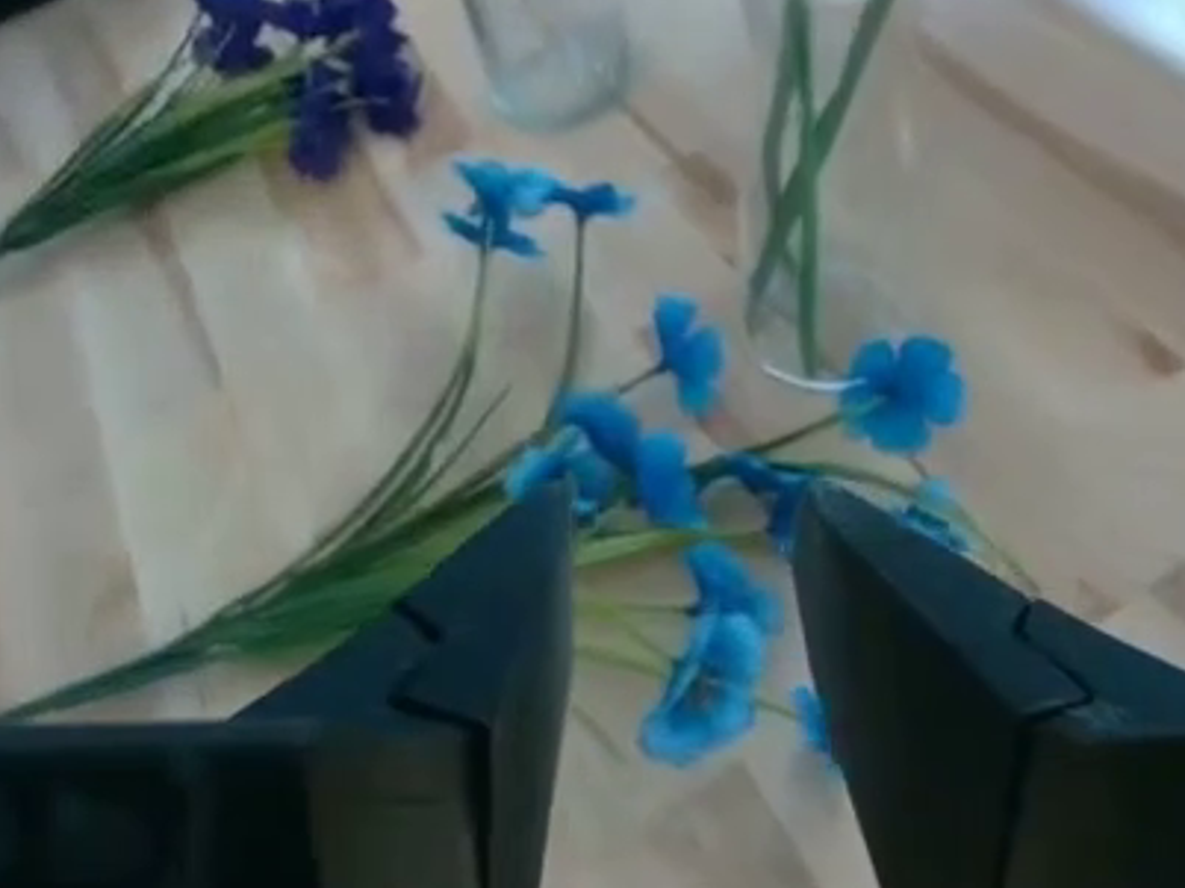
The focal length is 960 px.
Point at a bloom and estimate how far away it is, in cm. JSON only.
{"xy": [903, 399], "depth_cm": 28.2}
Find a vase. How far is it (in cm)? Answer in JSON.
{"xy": [844, 169], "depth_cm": 25.5}
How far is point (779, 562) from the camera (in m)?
0.267
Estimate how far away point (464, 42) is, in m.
0.444
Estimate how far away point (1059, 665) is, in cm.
6.4
